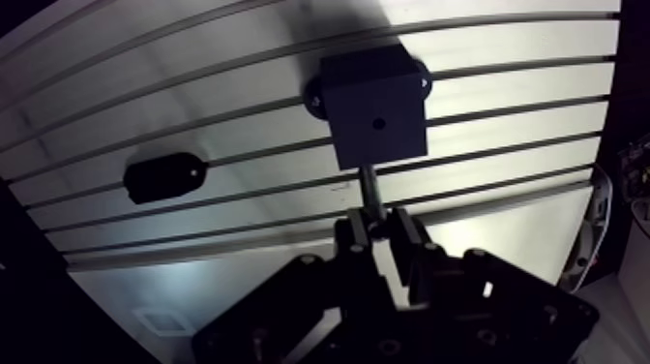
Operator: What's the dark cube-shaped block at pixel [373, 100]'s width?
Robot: 3 inches.
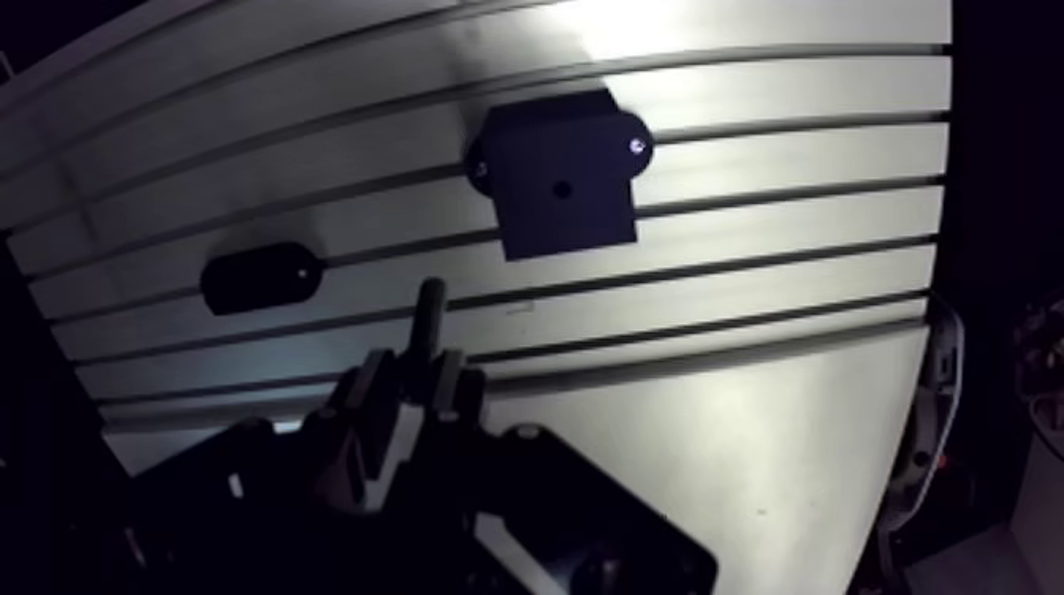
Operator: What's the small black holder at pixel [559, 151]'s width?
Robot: 4 inches.
